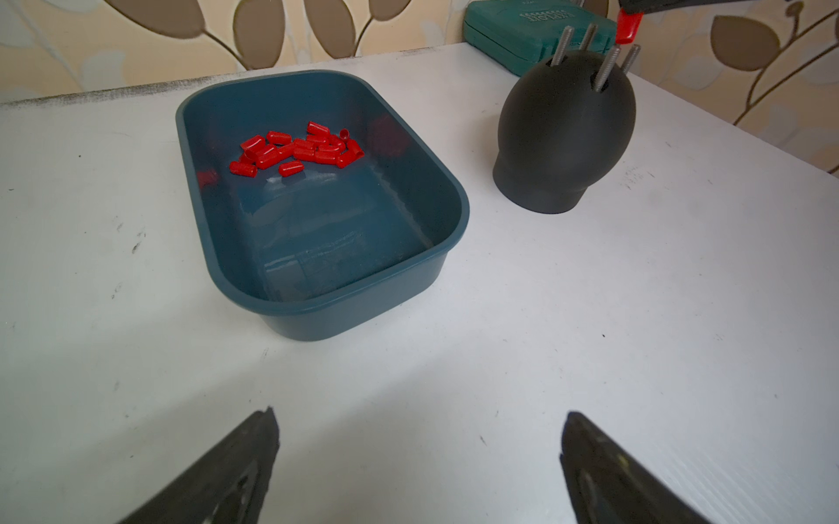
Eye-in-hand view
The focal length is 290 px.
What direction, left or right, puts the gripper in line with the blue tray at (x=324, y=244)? left
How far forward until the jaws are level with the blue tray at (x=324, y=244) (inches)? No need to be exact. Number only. 7
